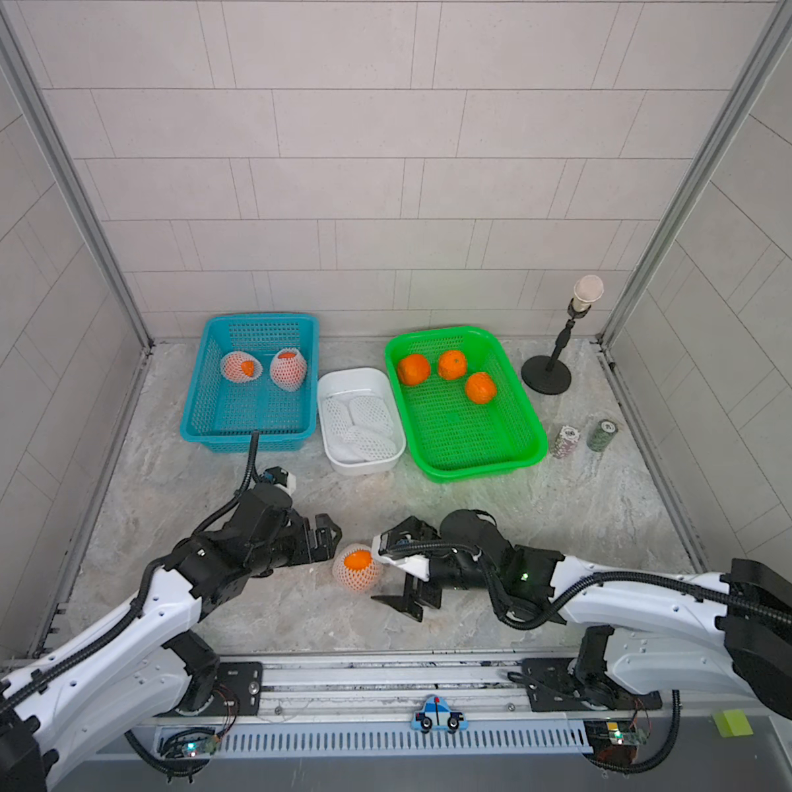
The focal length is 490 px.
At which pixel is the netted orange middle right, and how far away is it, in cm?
(452, 364), 109.6 cm
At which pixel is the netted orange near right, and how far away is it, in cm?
(414, 369), 108.1 cm
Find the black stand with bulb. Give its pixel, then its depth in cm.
(550, 375), 113.4 cm
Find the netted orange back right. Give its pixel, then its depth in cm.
(288, 367), 106.5 cm
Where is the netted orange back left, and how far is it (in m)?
(241, 362), 1.076 m
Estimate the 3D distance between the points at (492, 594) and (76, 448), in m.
0.819
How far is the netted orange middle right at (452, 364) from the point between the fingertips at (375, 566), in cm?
50.1
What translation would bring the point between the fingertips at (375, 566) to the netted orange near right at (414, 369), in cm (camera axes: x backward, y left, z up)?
-31.5, -9.8, 31.7
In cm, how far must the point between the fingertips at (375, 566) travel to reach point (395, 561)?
11.1
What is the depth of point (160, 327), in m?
1.228
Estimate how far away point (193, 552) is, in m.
0.577
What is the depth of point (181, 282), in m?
1.121
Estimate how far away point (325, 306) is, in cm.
118.9
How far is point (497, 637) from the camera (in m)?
0.794
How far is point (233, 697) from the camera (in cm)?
71.9
